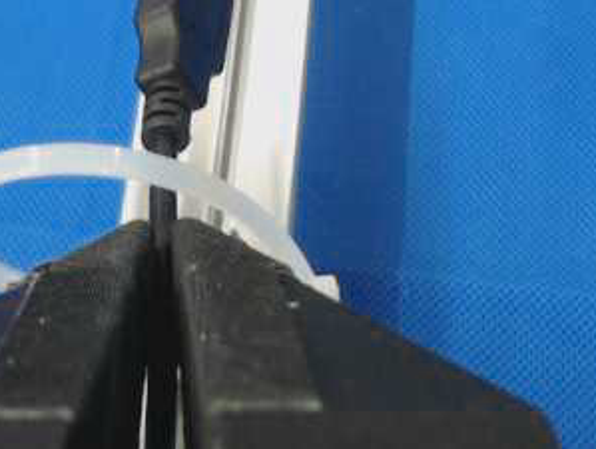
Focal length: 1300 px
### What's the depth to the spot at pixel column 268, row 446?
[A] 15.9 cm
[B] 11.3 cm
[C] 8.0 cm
C

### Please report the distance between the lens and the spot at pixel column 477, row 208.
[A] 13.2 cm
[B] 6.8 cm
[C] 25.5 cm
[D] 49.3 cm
C

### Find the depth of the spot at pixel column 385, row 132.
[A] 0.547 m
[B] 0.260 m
B

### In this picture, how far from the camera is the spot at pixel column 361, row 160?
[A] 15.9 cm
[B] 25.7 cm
B

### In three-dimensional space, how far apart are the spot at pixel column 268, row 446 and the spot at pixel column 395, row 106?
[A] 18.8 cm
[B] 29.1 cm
A

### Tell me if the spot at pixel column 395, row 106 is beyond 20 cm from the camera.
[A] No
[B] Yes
B

